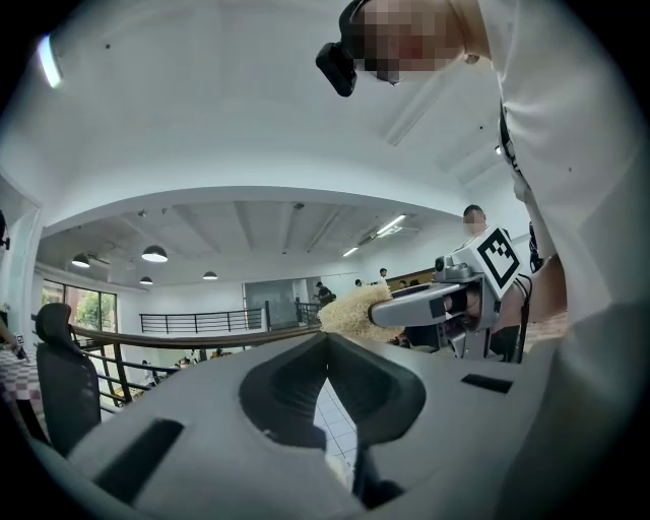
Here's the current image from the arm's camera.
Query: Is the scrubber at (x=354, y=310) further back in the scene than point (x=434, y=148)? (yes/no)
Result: No
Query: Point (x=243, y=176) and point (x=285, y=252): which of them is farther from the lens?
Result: Point (x=285, y=252)
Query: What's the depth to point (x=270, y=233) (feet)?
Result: 17.7 ft
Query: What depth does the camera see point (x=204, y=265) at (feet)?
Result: 17.4 ft
